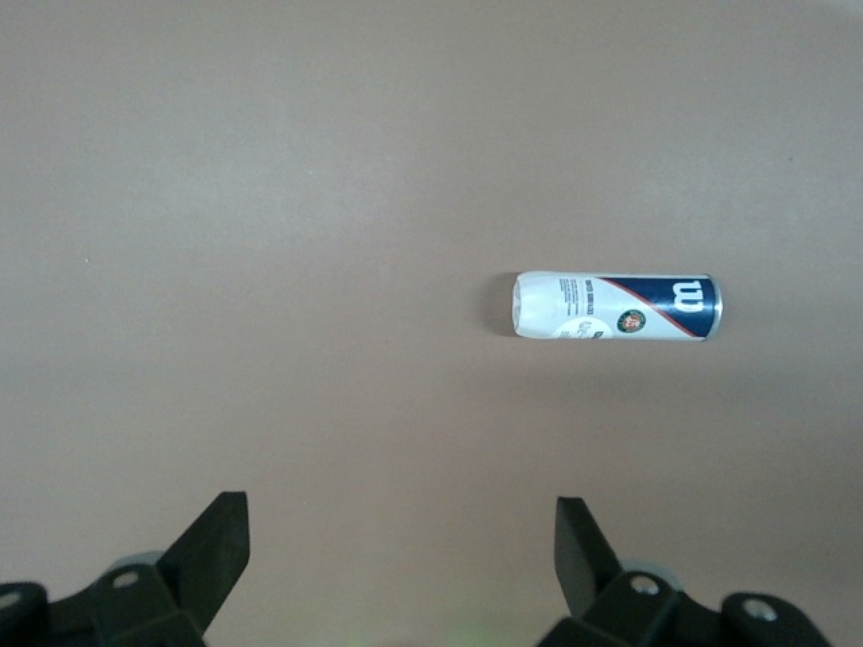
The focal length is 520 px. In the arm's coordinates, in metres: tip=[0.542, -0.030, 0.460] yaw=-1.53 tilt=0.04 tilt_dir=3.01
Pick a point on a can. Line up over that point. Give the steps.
Can: at (556, 303)
Spot straight below the gripper: (430, 331)
Gap right in the image ≈ 0.135 m
Gap up in the image ≈ 0.037 m
Image right, in the arm's axes = (cos(yaw), sin(yaw)) = (cos(-1.53), sin(-1.53)) = (0.041, -0.999)
Image up, in the arm's axes = (-sin(yaw), cos(yaw)) = (0.999, 0.041)
Move = gap right × image right + gap up × image up = 0.135 × (0.041, -0.999) + 0.037 × (0.999, 0.041) = (0.042, -0.133) m
Goal = tip + move = (0.542, -0.030) + (0.042, -0.133) = (0.584, -0.163) m
Distance to move = √(0.042² + (-0.133)²) = 0.139 m
Lined up before moving (within 0.02 m)? 0.139 ≥ 0.02, so no
